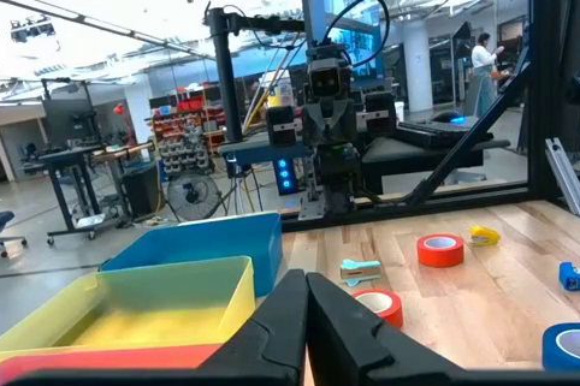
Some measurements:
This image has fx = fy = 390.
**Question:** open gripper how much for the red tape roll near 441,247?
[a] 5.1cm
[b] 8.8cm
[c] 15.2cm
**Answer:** a

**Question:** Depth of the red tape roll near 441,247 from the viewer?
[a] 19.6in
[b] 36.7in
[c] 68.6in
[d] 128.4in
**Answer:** a

